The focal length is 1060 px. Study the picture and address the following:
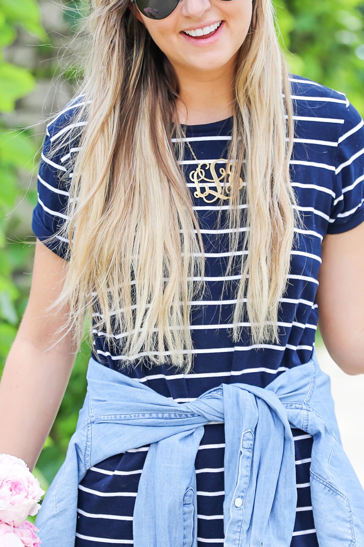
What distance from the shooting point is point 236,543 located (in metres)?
1.38

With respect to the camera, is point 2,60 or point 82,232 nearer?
point 82,232

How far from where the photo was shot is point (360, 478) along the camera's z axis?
4919mm

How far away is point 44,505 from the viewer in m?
1.51

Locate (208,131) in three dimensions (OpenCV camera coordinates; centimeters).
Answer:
(4, -20, 151)

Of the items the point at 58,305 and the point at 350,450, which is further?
the point at 350,450

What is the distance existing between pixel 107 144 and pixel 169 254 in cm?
19

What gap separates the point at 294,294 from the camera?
148 cm

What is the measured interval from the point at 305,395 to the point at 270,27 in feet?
1.76

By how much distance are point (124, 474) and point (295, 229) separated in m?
0.41

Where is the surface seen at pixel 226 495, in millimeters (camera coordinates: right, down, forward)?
(59, 295, 1395)

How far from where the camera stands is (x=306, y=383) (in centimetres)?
149

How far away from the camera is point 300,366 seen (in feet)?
4.91

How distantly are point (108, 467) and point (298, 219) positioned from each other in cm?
44

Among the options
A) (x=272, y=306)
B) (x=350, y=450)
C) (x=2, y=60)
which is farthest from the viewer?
(x=350, y=450)

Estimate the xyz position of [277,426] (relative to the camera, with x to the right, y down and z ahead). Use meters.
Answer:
(0.13, 0.21, 1.41)

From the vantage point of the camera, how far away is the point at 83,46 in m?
1.76

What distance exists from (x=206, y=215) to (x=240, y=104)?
0.17 metres

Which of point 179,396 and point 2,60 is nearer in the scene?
point 179,396

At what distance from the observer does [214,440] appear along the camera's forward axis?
56.2 inches

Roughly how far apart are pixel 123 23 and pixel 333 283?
50 centimetres

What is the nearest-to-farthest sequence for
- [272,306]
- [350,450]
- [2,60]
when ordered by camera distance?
[272,306]
[2,60]
[350,450]

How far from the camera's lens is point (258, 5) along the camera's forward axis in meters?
1.56
